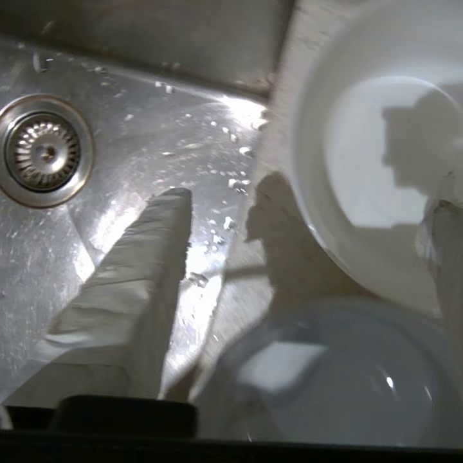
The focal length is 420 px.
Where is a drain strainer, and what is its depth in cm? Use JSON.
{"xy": [40, 143], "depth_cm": 43.8}
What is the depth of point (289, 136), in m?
0.20
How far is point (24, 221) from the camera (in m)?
0.44
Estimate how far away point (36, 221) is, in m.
0.44
